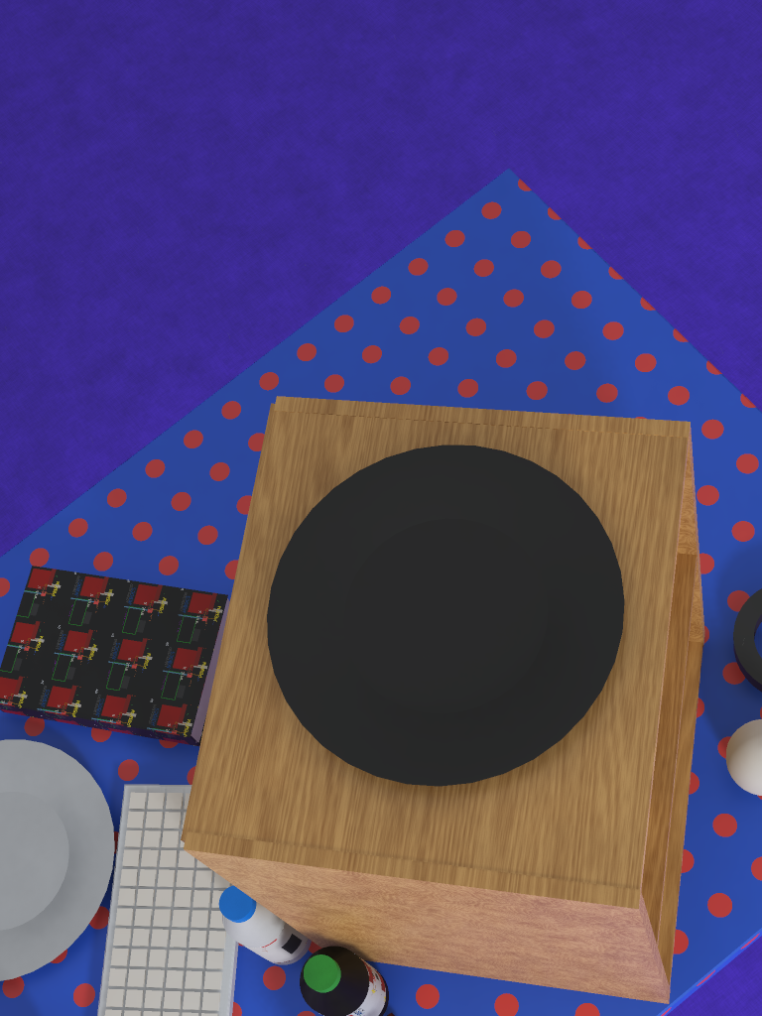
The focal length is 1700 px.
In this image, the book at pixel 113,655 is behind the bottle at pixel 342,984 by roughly 0.27 m.
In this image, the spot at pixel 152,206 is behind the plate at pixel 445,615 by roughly 1.88 m.
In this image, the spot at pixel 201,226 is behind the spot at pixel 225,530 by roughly 1.24 m.
